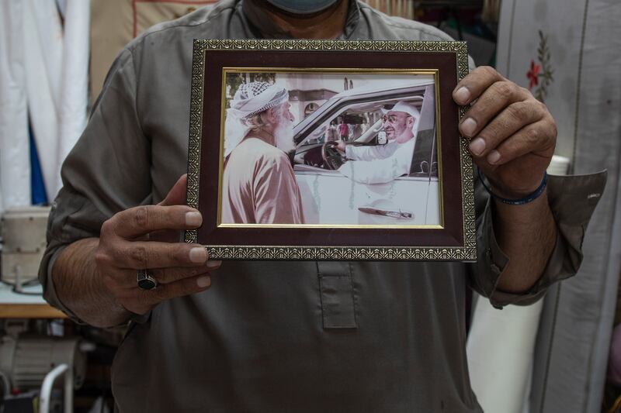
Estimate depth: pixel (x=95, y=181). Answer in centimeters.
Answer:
112.2 cm.
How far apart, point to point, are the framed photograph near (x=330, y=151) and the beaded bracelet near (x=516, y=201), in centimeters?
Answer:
22.5 cm.
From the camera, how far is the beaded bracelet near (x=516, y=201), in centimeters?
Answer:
104.6 cm.
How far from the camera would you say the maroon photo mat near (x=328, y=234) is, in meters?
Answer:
0.948 m.
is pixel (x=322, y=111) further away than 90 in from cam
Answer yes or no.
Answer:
No.
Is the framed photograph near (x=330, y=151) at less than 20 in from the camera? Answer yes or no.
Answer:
No.
